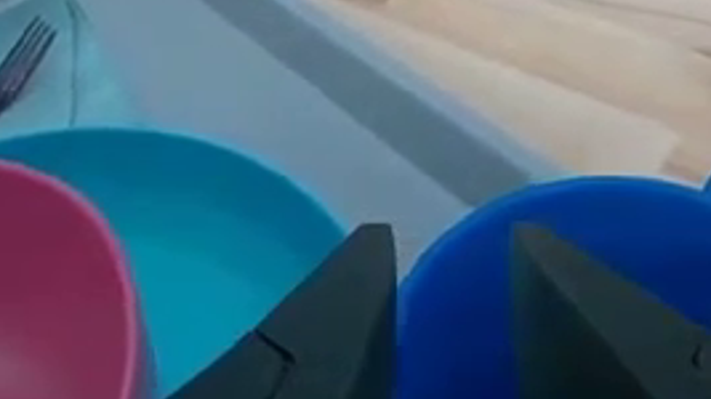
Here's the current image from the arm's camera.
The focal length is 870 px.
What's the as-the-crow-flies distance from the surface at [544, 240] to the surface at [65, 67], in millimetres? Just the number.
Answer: 332
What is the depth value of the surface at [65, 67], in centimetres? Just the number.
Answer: 38.7
